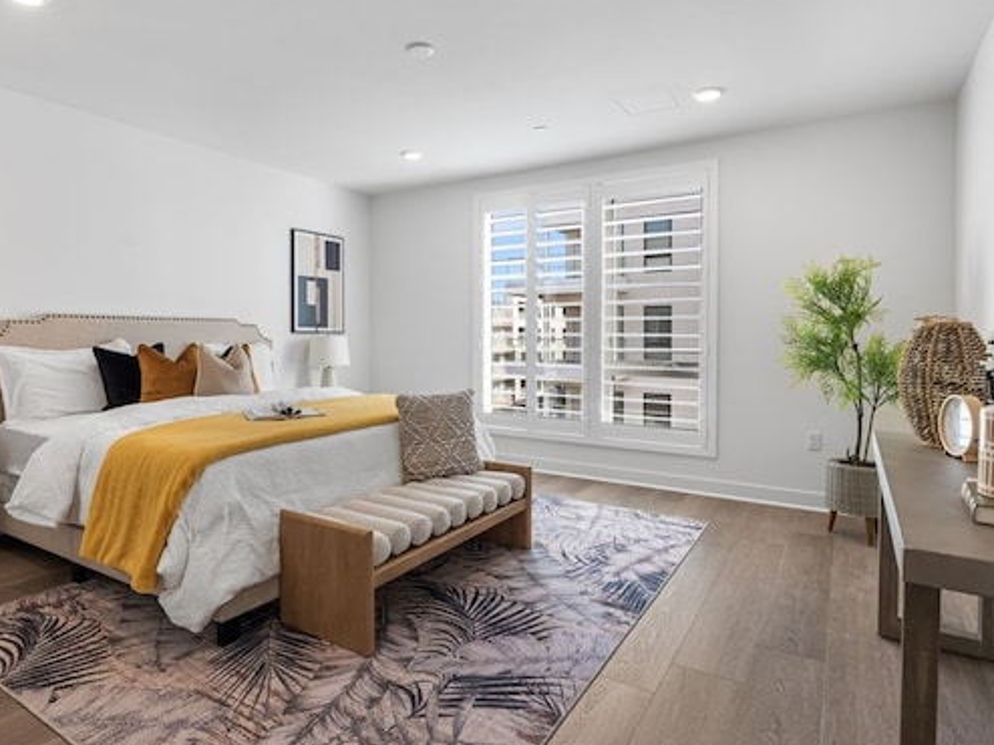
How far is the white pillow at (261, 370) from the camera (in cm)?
439.1
